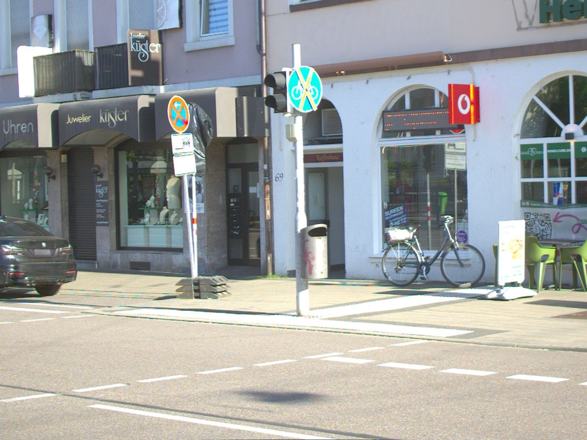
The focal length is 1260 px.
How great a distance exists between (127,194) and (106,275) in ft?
10.4

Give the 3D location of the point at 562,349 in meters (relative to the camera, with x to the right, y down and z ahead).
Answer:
(2.69, 1.29, 12.57)

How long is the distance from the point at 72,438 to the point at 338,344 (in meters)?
5.47

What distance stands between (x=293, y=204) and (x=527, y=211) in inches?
207

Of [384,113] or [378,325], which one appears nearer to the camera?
[378,325]

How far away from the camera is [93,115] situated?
1040 inches

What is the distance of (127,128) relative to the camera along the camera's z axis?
2755 centimetres

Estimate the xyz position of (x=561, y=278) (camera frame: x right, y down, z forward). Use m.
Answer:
(4.25, 0.92, 19.90)

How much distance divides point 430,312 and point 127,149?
13.4 metres

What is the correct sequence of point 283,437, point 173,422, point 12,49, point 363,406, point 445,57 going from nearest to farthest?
point 283,437 → point 173,422 → point 363,406 → point 445,57 → point 12,49

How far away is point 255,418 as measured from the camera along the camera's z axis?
875 cm

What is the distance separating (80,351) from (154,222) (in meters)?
15.0

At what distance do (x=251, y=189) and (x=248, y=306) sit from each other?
8682 millimetres

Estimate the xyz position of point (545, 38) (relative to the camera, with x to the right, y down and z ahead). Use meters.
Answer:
(4.02, -2.87, 19.99)

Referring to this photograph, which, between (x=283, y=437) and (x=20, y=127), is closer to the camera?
(x=283, y=437)

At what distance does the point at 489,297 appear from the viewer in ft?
57.9

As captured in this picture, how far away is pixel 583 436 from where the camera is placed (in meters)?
7.83

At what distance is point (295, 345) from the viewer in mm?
12900

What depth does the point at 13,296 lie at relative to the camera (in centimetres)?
2030

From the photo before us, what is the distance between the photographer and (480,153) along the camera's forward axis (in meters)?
21.1

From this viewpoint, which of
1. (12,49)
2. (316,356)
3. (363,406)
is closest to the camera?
(363,406)

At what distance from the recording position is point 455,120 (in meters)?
21.6

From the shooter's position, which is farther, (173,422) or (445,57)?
(445,57)
